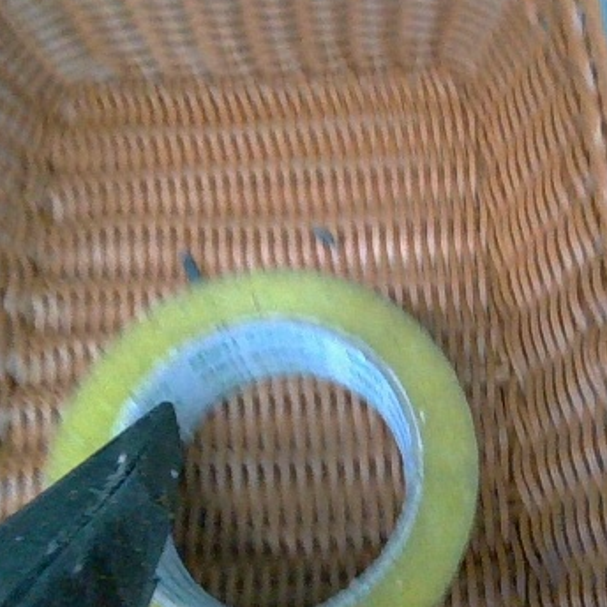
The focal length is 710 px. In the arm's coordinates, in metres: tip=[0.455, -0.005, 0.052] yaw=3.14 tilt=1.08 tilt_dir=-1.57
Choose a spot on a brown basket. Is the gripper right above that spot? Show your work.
Brown basket: at (369, 97)
Spot straight below the gripper: (433, 531)
Gap right in the picture ~ -0.023 m
Gap up in the picture ~ 0.176 m
Picture right, in the arm's axes = (cos(yaw), sin(yaw)) = (cos(3.14), sin(3.14)) = (-1.000, 0.002)
Picture up, in the arm's axes = (-sin(yaw), cos(yaw)) = (-0.002, -1.000)
Move = gap right * picture right + gap up * picture up = -0.023 * (-1.000, 0.002) + 0.176 * (-0.002, -1.000) = (0.023, -0.176) m
New position = tip + move = (0.455, -0.005) + (0.023, -0.176) = (0.478, -0.181) m
Distance to move = sqrt(0.023**2 + (-0.176)**2) = 0.177 m
Lined up (within 0.02 m)? 0.177 >= 0.02, so no
